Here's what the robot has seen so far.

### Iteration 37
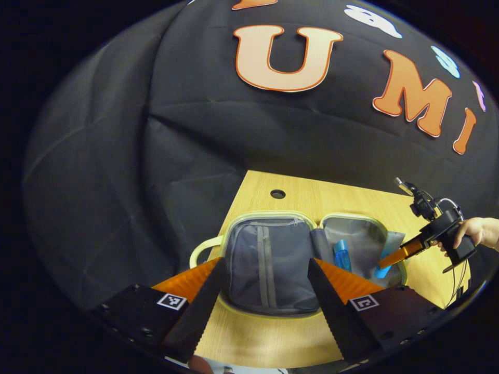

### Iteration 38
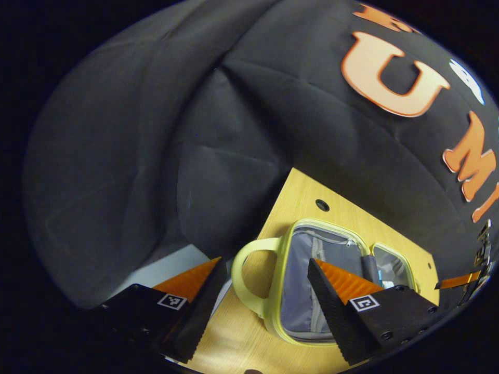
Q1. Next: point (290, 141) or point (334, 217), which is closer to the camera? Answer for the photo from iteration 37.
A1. Point (334, 217)

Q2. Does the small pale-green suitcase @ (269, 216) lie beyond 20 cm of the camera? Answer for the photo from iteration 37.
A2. Yep

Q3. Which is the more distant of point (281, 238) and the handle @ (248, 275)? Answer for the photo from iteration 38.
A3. Point (281, 238)

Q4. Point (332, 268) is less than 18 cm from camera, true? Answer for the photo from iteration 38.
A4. Yep

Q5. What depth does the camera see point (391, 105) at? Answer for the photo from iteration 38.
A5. About 27.8 cm

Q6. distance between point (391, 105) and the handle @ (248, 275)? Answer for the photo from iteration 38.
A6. About 57.8 cm

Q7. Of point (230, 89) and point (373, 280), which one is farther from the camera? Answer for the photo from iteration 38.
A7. Point (230, 89)

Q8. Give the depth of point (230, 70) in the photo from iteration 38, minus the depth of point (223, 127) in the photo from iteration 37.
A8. -14.8 cm

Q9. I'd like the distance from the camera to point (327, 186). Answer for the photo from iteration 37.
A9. About 67.5 cm

